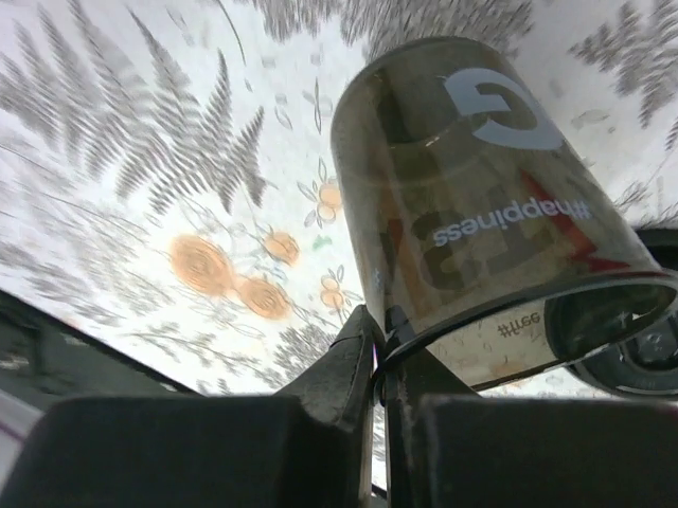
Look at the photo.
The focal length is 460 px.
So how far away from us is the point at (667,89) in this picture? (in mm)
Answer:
152 millimeters.
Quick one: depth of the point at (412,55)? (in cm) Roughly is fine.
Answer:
That's 13 centimeters.
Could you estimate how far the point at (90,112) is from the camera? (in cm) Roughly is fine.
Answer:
It's 24 centimeters away.
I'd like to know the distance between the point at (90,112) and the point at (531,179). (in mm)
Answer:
Around 227 millimeters.
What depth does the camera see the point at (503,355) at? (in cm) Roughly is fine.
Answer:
Close to 15 centimeters.
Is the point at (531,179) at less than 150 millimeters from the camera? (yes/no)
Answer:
Yes
